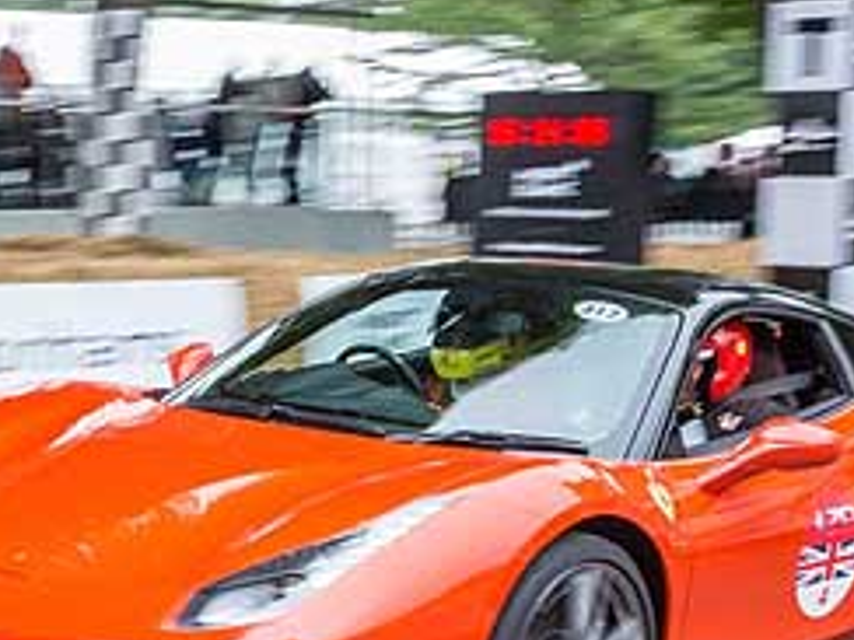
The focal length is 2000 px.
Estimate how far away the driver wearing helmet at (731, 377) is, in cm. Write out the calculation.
Edges: (732, 318), (731, 435)
True span ~ 31.1 cm
Span in the image = sqrt((732 - 731)**2 + (435 - 318)**2) = 117 px
Distance = focal length * true span / span in the image = 2000 * 31.1 / 117 = 531.6 cm
